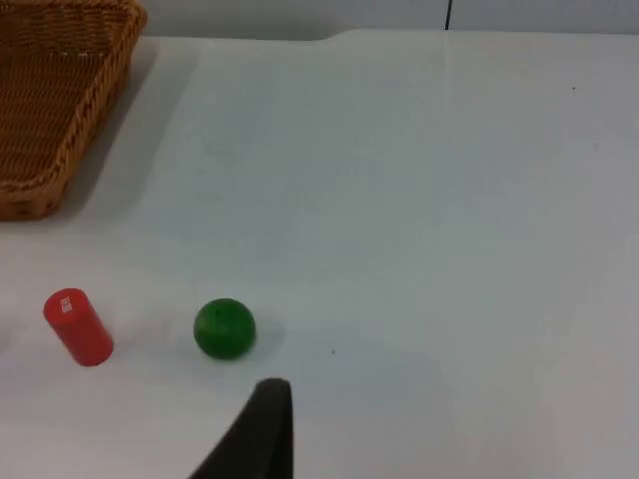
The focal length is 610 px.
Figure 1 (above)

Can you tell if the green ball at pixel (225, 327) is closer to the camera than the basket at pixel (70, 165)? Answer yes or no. Yes.
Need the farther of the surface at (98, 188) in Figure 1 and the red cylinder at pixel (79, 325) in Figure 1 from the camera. The surface at (98, 188) in Figure 1, it's more distant.
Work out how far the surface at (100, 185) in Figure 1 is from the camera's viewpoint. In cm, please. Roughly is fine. Maybe 56 cm.
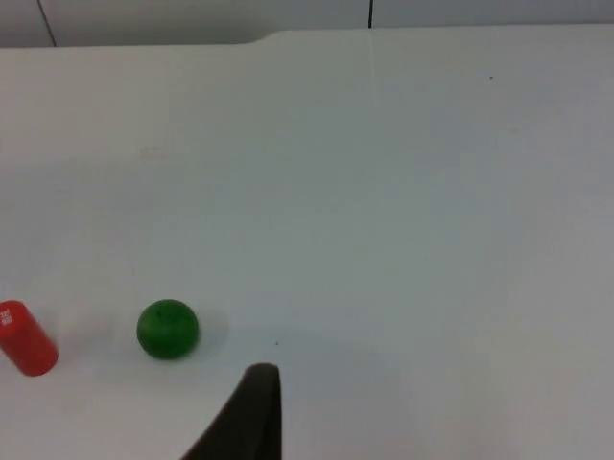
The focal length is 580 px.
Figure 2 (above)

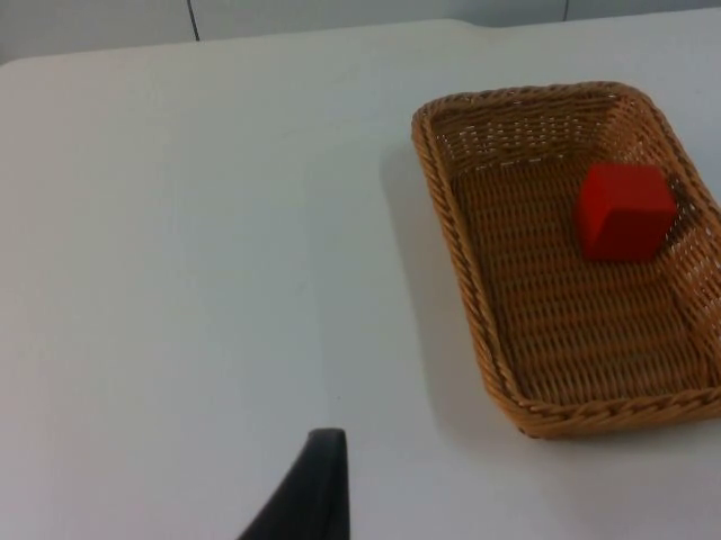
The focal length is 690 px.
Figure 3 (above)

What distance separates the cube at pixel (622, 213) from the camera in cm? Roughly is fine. The depth is 47 cm.
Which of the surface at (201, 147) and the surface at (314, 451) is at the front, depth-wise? That's the surface at (314, 451).
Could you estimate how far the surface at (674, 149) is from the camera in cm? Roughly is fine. I'd say 52 cm.
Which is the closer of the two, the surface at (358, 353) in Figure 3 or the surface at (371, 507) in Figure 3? That's the surface at (371, 507) in Figure 3.
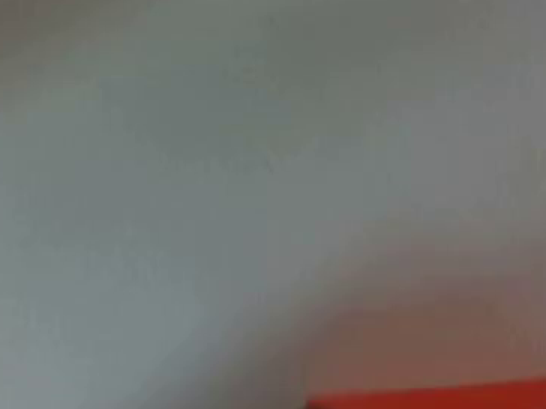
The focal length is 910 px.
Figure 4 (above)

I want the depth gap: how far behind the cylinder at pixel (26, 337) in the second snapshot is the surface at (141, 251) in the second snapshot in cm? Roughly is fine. I'd say 11 cm.
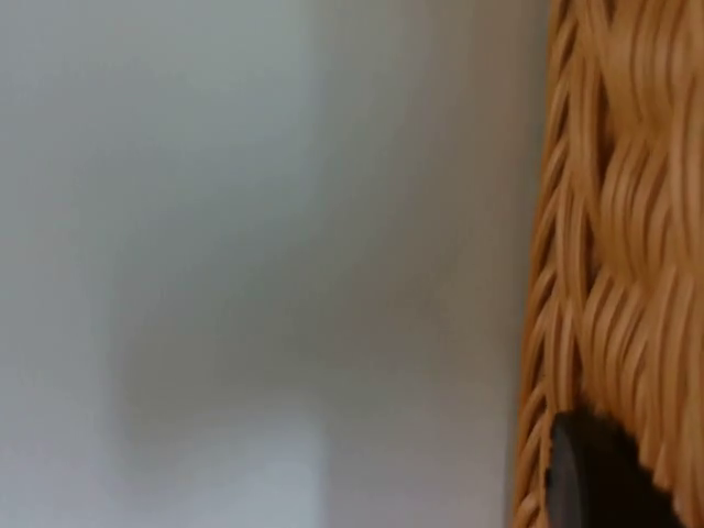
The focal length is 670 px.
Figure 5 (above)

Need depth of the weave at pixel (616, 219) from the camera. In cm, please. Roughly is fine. Depth: 11 cm.
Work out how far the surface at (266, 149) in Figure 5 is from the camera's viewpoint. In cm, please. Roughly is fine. Approximately 13 cm.
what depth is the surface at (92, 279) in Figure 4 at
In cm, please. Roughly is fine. It's roughly 14 cm from the lens.
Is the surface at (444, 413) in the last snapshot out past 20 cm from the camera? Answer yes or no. No.
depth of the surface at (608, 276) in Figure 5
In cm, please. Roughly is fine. The camera is 12 cm from the surface at (608, 276) in Figure 5.
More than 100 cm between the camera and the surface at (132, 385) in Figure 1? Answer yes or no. No.
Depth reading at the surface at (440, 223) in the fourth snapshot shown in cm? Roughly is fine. Estimated at 15 cm.
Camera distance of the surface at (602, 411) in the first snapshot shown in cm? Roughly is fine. I'd estimate 41 cm.
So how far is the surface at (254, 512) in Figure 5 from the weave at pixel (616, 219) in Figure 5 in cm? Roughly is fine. The distance is about 9 cm.
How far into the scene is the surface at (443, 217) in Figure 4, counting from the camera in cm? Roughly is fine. Maybe 15 cm.
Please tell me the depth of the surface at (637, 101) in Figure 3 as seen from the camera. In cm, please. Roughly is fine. The surface at (637, 101) in Figure 3 sits about 55 cm away.
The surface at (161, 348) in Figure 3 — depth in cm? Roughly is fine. 49 cm, roughly.
